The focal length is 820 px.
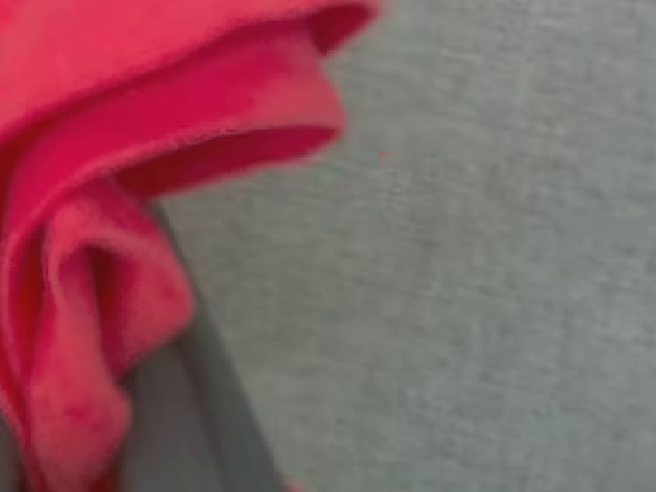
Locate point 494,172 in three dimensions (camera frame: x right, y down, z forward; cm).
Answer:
(2.9, -1.4, 16.2)

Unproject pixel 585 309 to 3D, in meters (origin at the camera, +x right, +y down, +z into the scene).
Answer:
(0.043, 0.010, 0.166)

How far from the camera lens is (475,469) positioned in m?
0.165

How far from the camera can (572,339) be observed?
6.53 inches

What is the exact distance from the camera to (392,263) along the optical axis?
0.160 metres

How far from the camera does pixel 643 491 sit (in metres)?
0.170

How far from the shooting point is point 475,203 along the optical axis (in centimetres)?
16.2

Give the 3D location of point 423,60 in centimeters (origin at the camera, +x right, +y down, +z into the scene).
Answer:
(1.7, -3.5, 16.0)

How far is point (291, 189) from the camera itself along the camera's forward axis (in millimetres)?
157

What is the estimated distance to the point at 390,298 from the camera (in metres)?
0.161

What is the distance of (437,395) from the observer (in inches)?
6.42

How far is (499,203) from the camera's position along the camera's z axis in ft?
0.534
